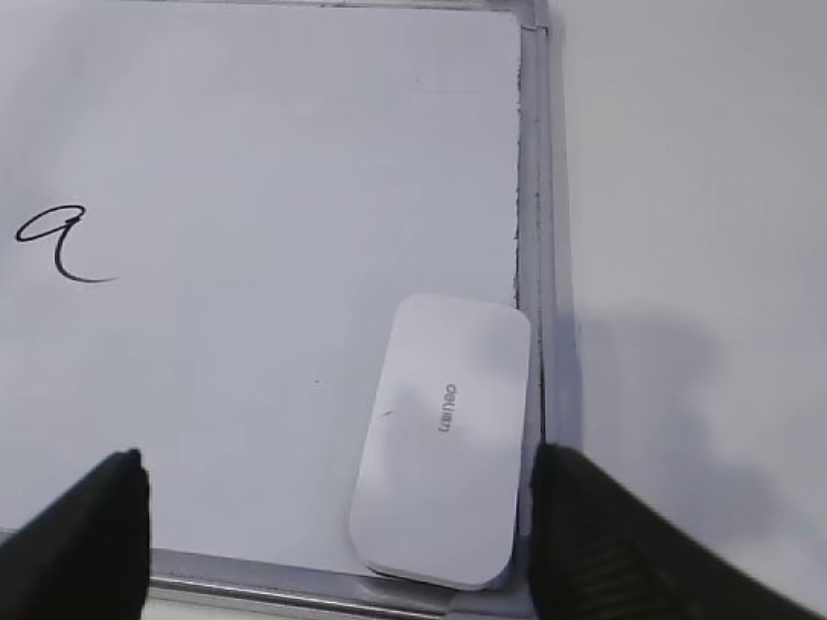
the eraser lateral offset from jaws: right 4.7 cm
TCP to the eraser along tool axis: 15.9 cm
